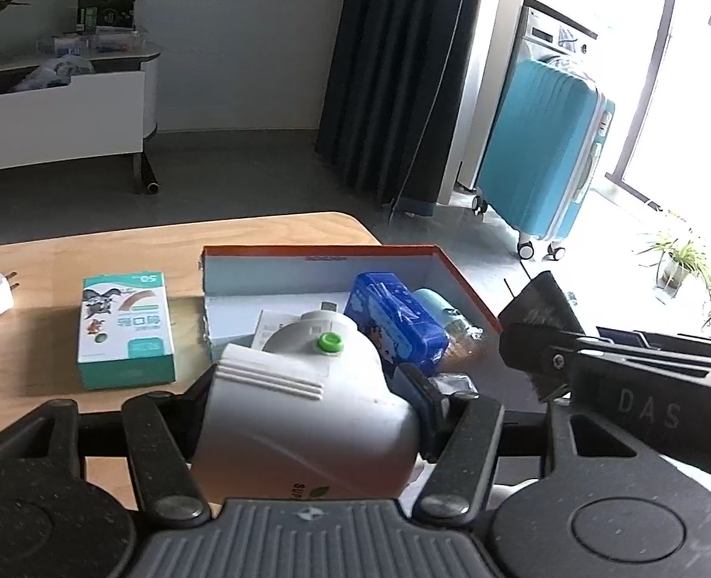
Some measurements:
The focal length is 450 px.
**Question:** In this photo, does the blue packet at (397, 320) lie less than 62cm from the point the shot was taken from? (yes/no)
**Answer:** yes

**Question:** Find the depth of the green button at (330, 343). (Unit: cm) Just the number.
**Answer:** 11.8

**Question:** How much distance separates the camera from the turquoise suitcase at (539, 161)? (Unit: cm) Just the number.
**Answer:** 128.6

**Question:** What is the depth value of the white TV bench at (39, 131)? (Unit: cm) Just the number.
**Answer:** 86.3

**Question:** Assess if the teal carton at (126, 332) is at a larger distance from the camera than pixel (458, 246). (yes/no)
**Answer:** no

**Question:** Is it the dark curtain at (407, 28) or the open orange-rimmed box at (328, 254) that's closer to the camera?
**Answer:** open orange-rimmed box

